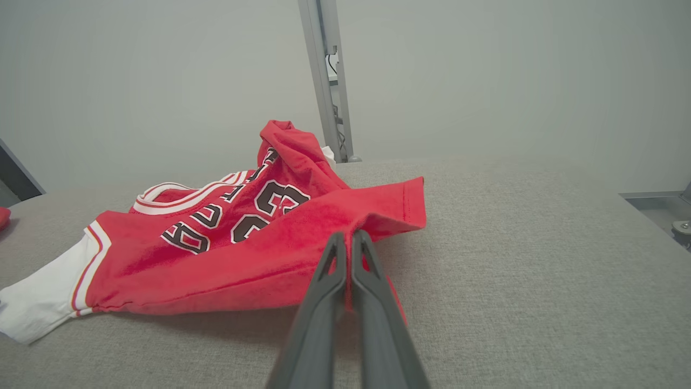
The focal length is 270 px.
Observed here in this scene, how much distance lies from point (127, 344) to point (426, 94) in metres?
0.658

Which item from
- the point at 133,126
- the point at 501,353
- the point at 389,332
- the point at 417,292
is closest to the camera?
the point at 389,332

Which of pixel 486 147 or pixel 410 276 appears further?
pixel 486 147

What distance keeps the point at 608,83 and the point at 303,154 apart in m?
0.716

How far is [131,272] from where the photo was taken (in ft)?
0.777

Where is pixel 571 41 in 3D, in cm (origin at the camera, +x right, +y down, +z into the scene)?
(46.3, -35.1, 52.0)

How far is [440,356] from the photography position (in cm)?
16.5

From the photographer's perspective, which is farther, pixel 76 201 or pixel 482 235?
pixel 76 201

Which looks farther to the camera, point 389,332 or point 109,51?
point 109,51

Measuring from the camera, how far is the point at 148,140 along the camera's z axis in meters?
0.712

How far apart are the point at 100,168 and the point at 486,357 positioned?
3.385ft

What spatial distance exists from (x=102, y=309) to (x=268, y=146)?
0.208 metres

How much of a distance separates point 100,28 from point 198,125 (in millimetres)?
270

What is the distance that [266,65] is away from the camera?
0.592 m

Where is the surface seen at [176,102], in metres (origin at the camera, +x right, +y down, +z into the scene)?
(-0.410, -0.275, 0.649)

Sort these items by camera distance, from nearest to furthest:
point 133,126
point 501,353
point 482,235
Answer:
point 501,353 → point 482,235 → point 133,126

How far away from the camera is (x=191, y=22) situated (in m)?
0.549

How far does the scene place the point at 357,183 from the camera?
0.356 meters

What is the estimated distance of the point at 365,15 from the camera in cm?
53.0

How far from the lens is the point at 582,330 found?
0.166m

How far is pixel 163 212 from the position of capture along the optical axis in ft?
1.040

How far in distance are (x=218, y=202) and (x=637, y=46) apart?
0.838 m

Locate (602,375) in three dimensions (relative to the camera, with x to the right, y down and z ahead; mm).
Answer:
(148, 93, 145)
